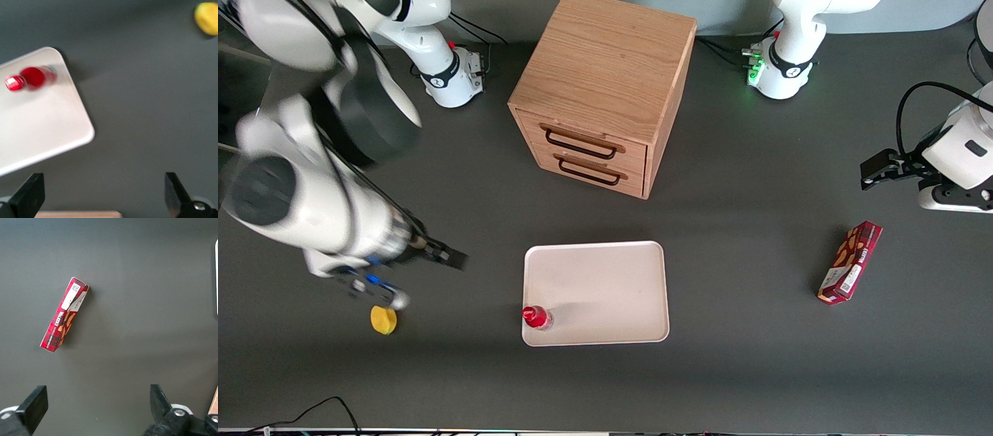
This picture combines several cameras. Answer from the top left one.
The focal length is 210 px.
what correction lines the end effector up with the bottle seen at (32, 77)? horizontal and vertical
Reply in plain English.
Correction is 144 mm to the left and 76 mm up.
if the hand moves 160 mm straight ahead, does it still fall short of the bottle seen at (32, 77)
Yes or no?
Yes.
